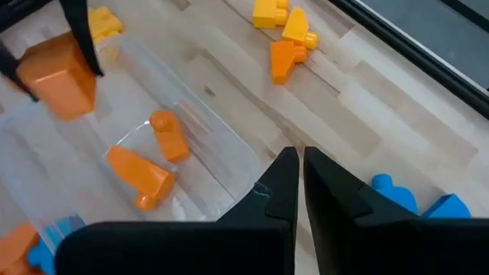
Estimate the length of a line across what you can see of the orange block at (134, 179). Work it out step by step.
Physical size ≈ 8.4 cm
Edges: (111, 166), (165, 196)
Apparent size = √((165 - 111)² + (196 - 166)²) = 62 px
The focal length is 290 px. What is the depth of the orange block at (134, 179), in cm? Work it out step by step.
Depth = focal length × physical size / apparent size = 290 × 8.4 / 62 = 39.3 cm
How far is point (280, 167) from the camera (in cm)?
8.5
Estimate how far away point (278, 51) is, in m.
0.46
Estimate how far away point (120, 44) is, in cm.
51.2
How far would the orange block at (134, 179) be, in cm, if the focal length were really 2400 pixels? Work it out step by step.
Depth = focal length × physical size / apparent size = 2400 × 8.4 / 62 = 325.2 cm
